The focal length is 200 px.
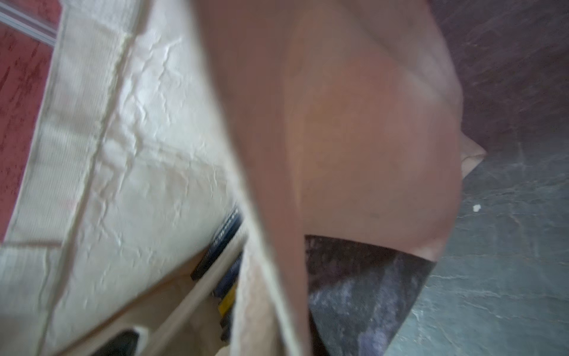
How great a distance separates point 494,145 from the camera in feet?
0.685

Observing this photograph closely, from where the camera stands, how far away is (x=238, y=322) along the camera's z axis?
51mm

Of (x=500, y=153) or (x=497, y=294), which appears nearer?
(x=497, y=294)

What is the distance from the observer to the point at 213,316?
70mm

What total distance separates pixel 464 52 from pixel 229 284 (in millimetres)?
375

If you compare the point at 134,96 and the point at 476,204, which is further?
the point at 476,204

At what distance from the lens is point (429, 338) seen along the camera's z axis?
208mm

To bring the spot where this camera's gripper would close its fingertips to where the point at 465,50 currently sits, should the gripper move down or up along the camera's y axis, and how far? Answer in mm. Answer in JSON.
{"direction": "up", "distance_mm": 194}

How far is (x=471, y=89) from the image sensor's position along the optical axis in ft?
0.763

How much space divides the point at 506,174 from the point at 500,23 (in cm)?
16.7

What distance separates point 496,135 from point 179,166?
12.17 inches

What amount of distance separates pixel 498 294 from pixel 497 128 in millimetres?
154

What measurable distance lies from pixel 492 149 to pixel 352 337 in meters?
0.248

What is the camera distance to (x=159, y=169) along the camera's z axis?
137 millimetres

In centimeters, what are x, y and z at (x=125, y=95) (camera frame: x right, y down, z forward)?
(-9.4, -4.4, 12.0)

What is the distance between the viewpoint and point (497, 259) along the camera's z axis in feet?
0.621

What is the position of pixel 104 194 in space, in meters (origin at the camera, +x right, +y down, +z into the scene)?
(-0.121, 0.013, 0.135)

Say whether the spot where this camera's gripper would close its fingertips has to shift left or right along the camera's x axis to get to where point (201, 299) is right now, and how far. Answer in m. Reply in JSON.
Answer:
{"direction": "left", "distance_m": 0.078}

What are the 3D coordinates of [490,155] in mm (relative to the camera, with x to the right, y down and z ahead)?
(221, -19, 209)

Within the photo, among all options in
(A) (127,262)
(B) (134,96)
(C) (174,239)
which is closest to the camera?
(B) (134,96)

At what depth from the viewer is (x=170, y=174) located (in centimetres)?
15.3

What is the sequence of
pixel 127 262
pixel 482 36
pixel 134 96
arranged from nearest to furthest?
pixel 134 96, pixel 127 262, pixel 482 36

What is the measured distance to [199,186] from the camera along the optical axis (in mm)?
191

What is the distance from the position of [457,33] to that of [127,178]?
395 millimetres

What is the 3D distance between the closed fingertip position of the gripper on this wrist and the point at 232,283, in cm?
13.2

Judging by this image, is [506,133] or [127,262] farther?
[506,133]

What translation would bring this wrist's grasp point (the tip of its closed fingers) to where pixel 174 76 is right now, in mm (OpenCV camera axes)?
(-56, -98, 8)
